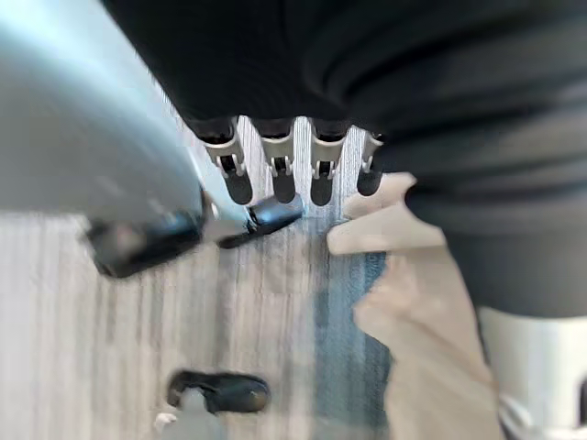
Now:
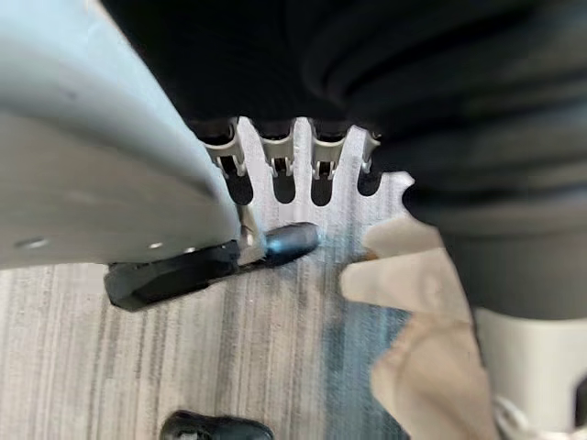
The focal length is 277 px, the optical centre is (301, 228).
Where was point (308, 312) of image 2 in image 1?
[296, 275]
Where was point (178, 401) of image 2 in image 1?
[179, 360]
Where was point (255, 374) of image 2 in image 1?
[249, 333]
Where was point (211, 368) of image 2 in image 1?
[208, 329]
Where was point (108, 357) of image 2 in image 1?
[108, 323]
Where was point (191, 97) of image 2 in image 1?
on the gripper
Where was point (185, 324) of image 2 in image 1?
[182, 290]
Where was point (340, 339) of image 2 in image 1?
[326, 299]
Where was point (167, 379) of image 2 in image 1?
[167, 342]
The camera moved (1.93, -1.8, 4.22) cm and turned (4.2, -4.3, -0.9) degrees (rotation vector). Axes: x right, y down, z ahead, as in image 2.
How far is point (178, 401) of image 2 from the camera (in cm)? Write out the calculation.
Match in image 1: (179, 360)
Lens distortion: small
Corrected for the turn = (179, 360) rotated by (-4.2, 4.3, 0.9) degrees = (197, 380)
Disparity in y = 380 − 401 = -21 px
Pixels from centre = 380 − 228 = 152 px
Depth = (focal length × move down − pixels from centre × move ahead) ÷ disparity = (277 × (-1.8) − 152 × 4.22) ÷ (-21) = (-498.6 − 641.44) ÷ (-21) = -1140.04 ÷ (-21) = 54.3 cm
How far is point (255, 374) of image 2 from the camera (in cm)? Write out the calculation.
Match in image 1: (249, 333)
Lens distortion: small
Corrected for the turn = (249, 333) rotated by (-4.2, 4.3, 0.9) degrees = (267, 355)
Disparity in y = 355 − 374 = -19 px
Pixels from centre = 355 − 228 = 127 px
Depth = (focal length × move down − pixels from centre × move ahead) ÷ disparity = (277 × (-1.8) − 127 × 4.22) ÷ (-19) = (-498.6 − 535.94) ÷ (-19) = -1034.54 ÷ (-19) = 54.4 cm
